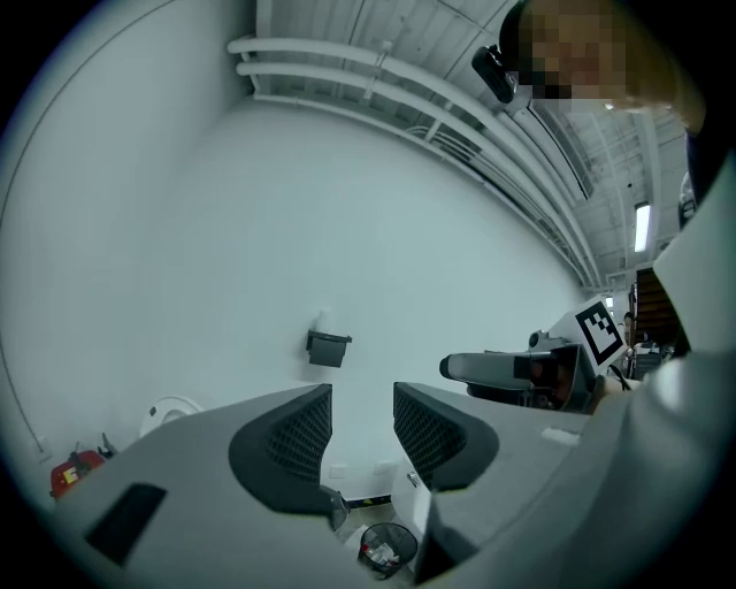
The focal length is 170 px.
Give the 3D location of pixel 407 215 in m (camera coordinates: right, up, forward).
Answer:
(0.240, 0.479, 0.993)

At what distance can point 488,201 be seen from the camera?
1330 millimetres

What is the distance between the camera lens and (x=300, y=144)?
2.778 ft

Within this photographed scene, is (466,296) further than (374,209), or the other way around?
(466,296)

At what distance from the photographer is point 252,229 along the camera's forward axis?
715mm

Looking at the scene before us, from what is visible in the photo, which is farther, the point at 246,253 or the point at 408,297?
the point at 408,297

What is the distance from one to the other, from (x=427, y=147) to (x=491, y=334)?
1.508m

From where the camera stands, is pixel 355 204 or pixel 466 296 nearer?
pixel 355 204

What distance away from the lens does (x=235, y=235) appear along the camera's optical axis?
2.249 ft

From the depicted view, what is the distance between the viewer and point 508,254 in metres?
1.306

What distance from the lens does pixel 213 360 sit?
584mm

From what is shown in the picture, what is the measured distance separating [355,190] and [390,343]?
868 mm

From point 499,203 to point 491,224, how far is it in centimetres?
43.3

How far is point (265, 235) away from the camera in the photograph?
0.732 metres

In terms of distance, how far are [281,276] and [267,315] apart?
0.185 meters

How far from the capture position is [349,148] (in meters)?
0.944

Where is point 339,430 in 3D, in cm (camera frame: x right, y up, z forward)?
(-13.9, -67.0, 71.4)

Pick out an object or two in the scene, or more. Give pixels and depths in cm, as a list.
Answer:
- holder (328,346): 66.5 cm
